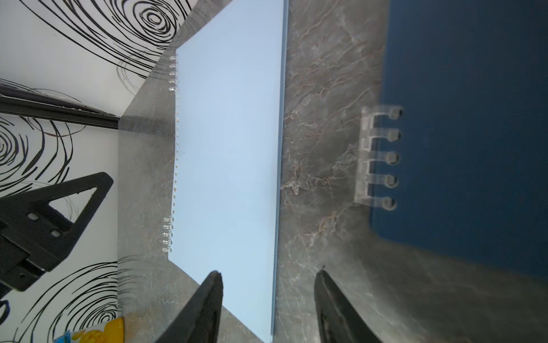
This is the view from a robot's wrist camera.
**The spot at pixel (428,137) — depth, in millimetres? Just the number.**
82

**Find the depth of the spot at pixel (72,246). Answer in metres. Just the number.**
0.178

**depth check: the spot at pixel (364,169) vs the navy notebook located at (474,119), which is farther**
spot at pixel (364,169)

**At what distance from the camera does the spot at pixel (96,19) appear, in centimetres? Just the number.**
30.4

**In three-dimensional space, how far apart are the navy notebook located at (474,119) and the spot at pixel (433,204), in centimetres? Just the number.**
3.4

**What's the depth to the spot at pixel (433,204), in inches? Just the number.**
3.2

